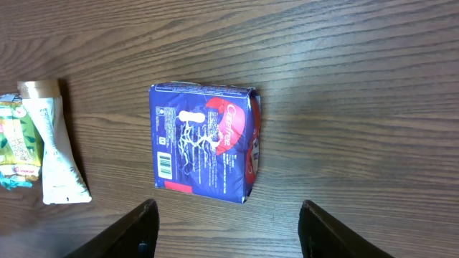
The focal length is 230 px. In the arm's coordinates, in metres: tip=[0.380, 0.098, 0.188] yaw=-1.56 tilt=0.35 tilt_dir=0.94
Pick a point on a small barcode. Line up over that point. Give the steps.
Small barcode: at (166, 163)
Spot straight below the gripper: (274, 123)
Error right in the picture ~ -0.117 m
Error up in the picture ~ -0.044 m
Picture right, in the arm's axes = (cos(yaw), sin(yaw)) = (cos(-1.56), sin(-1.56)) = (0.011, -1.000)
Picture up, in the arm's axes = (-sin(yaw), cos(yaw)) = (1.000, 0.011)
Move = error right * picture right + error up * picture up = -0.117 * (0.011, -1.000) + (-0.044) * (1.000, 0.011) = (-0.045, 0.117) m
Goal = tip + move = (0.380, 0.098) + (-0.045, 0.117) = (0.335, 0.215) m
Distance to move = sqrt((-0.045)**2 + 0.117**2) = 0.125 m
Lined up before the move (within 0.02 m)? 0.125 >= 0.02, so no
